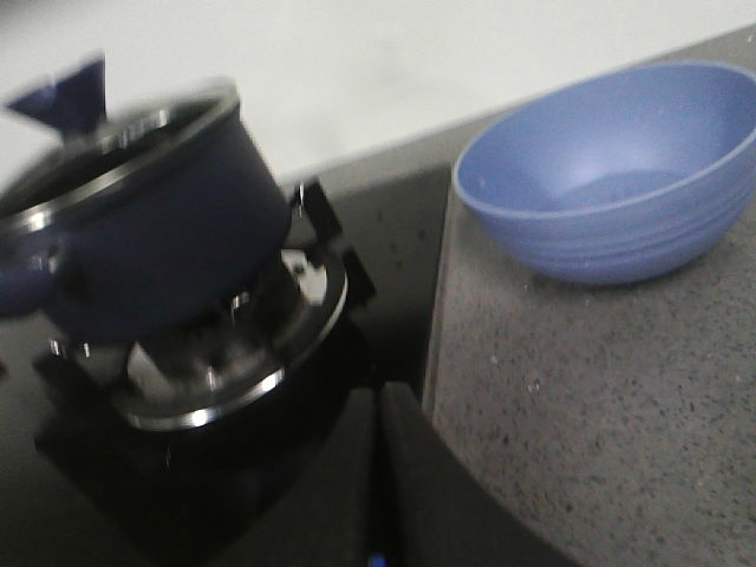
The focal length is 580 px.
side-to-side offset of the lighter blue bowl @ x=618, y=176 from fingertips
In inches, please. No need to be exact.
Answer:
Right 6 in.
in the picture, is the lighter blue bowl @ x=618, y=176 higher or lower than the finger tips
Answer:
Higher.
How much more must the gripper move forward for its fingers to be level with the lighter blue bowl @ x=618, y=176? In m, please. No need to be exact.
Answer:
Roughly 0.25 m.
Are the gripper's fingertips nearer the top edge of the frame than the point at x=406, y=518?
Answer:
Yes.
